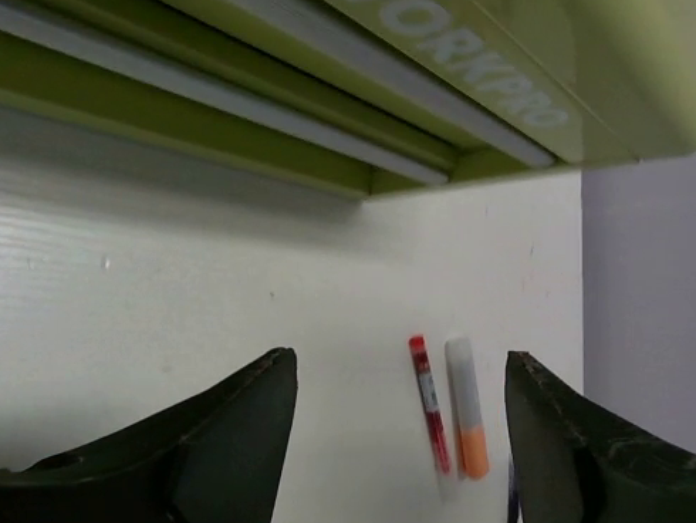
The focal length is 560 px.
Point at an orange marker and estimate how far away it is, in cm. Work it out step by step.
Pixel: (459, 354)
Edge pixels: (456, 339), (477, 478)
Size in pixels = √((477 - 456)² + (478 - 339)²) = 141 px
True size ≈ 11.7 cm
Distance = focal length × true size / size in pixels = 560 × 11.7 / 141 = 46.5 cm
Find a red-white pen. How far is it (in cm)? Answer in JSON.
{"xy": [418, 344], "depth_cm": 41.1}
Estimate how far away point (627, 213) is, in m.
0.752
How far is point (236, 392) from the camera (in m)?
0.108
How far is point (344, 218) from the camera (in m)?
0.355
